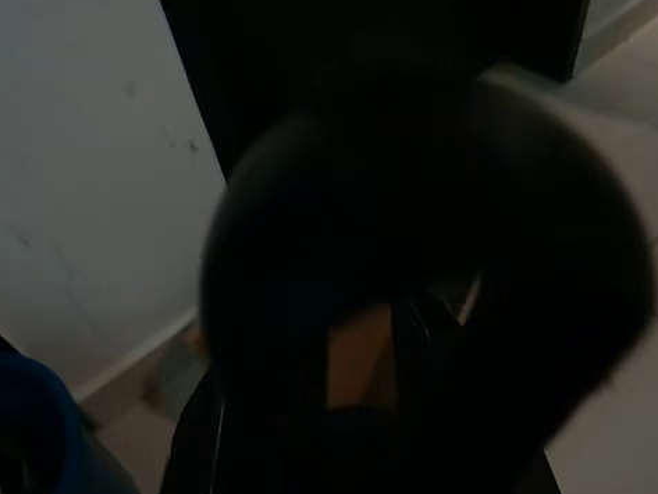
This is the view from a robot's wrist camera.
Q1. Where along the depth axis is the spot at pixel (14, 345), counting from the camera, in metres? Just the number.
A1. 0.680

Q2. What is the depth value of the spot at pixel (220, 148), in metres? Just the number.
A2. 0.716

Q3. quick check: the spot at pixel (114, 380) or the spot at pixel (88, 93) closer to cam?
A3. spot at pixel (88, 93)

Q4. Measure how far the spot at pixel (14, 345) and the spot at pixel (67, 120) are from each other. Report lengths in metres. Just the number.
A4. 0.303

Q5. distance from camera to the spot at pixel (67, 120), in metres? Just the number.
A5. 0.560

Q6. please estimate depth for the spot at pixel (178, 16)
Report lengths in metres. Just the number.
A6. 0.573

